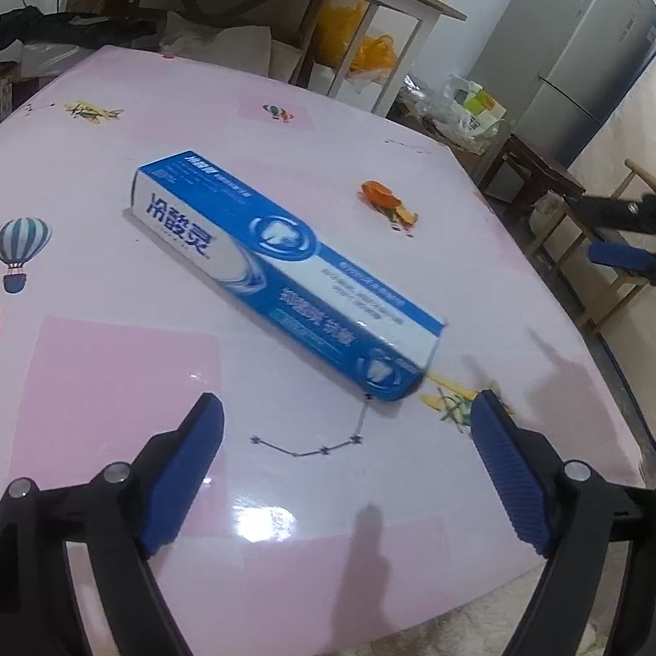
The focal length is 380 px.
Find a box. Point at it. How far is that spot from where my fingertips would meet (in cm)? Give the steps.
Where the fingertips would meet: pixel (347, 400), depth ≈ 13.1 cm
Box: pixel (249, 244), depth ≈ 17.9 cm
Ahead = object depth - fingertip depth = 17.9 - 13.1 = 4.8 cm
Right of the fingertips ≈ -4.8 cm
Down from the fingertips ≈ -6.3 cm
Straight-line distance = √(ahead² + right² + down²) = √(4.8² + (-4.8)² + (-6.3)²) = 9.3 cm
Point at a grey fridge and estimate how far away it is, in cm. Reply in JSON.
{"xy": [572, 40], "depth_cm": 121.5}
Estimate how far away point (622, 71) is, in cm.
131.6
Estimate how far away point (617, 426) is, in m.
0.258
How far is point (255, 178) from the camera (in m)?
0.288
